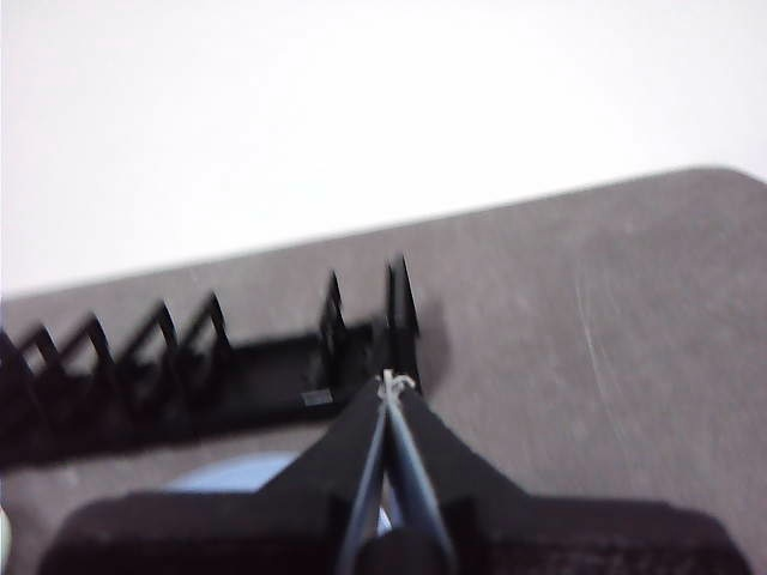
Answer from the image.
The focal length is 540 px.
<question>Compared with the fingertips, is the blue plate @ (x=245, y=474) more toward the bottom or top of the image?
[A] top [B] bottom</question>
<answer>B</answer>
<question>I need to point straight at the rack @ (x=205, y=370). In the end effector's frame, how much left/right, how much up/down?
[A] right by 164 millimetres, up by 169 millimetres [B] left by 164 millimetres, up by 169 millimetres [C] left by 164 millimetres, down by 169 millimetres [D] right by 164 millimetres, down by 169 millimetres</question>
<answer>C</answer>
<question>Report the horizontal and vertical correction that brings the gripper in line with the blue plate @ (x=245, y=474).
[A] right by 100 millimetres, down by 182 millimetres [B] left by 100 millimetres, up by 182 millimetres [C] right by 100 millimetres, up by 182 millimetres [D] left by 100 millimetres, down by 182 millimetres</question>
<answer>D</answer>
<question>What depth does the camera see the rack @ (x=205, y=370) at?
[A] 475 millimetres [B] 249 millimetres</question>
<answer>A</answer>
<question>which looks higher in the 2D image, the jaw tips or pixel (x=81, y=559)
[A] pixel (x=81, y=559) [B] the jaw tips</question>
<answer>B</answer>
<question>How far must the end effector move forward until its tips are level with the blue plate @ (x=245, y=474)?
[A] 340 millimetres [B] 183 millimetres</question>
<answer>B</answer>
